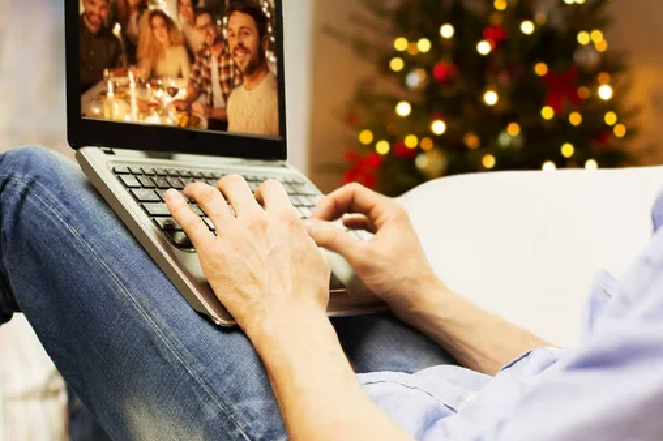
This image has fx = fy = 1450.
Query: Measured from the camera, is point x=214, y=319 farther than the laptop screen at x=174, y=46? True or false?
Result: False.
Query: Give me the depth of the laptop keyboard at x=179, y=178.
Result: Approximately 1.71 m.
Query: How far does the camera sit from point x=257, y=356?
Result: It's about 1.50 m away.
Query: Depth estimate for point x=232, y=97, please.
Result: The camera is 1.90 m from point x=232, y=97.
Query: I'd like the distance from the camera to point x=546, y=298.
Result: It's roughly 1.95 m from the lens.
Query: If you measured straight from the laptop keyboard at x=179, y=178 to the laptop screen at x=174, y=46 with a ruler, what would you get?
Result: That's roughly 0.21 m.
